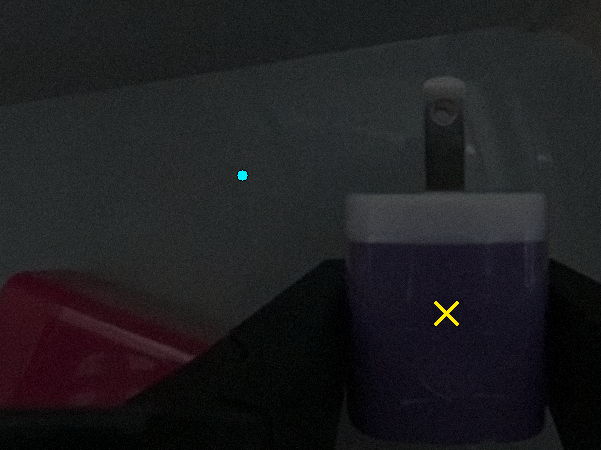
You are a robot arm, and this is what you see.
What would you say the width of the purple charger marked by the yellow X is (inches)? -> 1.1 inches.
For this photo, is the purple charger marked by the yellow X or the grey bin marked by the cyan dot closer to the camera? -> The purple charger.
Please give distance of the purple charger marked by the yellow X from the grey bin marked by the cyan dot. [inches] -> 2.2 inches.
